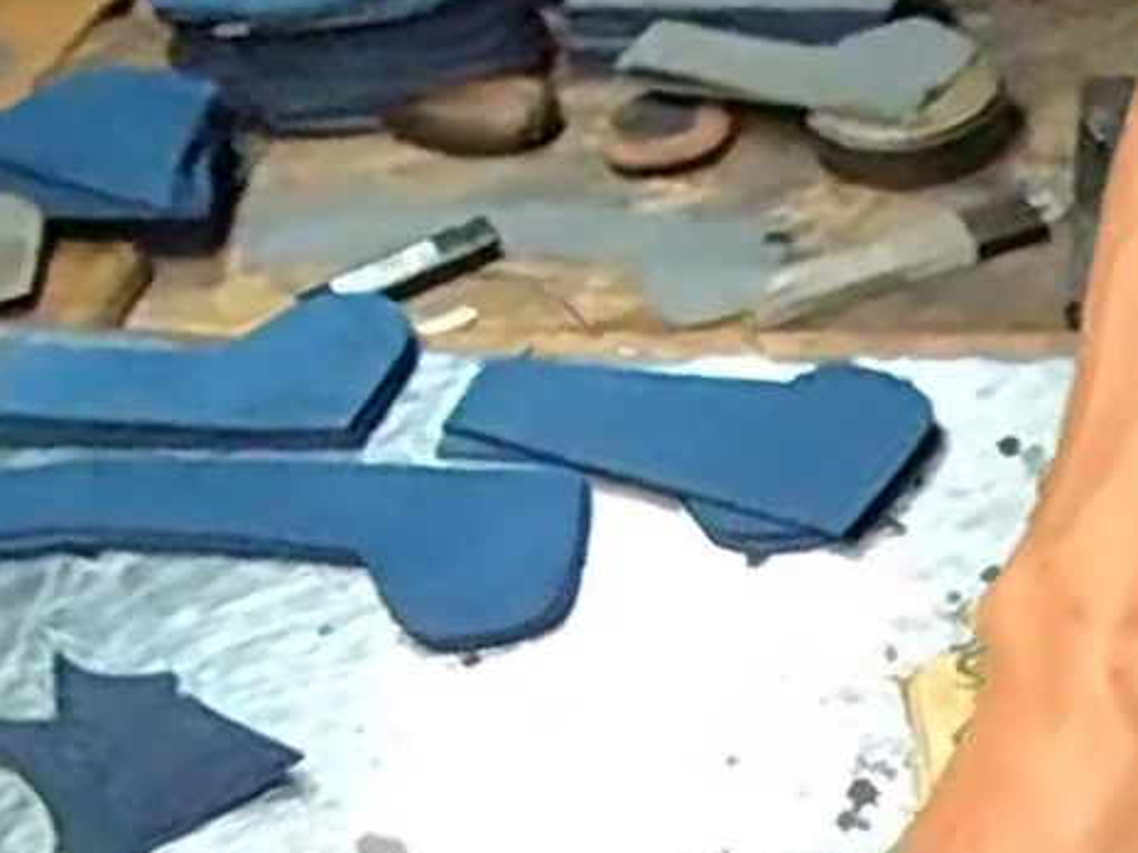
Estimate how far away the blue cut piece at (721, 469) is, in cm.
57.5
